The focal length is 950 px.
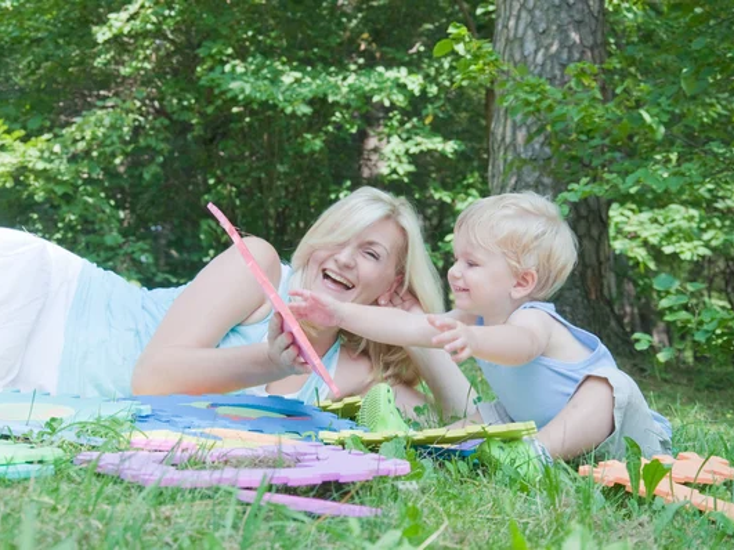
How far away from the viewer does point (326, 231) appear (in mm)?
2852

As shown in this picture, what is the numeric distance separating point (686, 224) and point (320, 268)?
15.8 ft

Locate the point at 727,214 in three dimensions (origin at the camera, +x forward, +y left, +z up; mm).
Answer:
(7998, -3040, 507)

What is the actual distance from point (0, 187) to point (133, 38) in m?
1.89

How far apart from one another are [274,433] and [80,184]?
20.6 ft

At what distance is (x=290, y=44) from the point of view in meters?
8.66

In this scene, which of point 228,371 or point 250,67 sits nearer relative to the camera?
point 228,371

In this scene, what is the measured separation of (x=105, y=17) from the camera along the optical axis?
8.59m

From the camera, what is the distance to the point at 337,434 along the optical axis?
2.13 m

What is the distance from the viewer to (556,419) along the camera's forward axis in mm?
2367

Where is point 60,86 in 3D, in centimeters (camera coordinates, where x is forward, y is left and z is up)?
(884, 286, 176)

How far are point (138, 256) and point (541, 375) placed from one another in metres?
5.95

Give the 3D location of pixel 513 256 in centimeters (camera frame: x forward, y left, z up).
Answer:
(253, -39, 5)

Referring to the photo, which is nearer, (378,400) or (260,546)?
(260,546)

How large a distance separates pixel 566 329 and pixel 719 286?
9958 mm

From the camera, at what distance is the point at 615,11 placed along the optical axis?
6.92 metres

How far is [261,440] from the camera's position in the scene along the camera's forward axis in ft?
7.02

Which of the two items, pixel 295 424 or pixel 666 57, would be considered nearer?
pixel 295 424

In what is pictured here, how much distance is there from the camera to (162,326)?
284 cm

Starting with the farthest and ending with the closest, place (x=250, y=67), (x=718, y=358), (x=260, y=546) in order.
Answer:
(x=250, y=67) → (x=718, y=358) → (x=260, y=546)

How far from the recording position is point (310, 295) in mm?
2229

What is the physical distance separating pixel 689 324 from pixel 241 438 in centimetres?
262

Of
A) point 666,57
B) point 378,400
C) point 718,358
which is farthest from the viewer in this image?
point 666,57
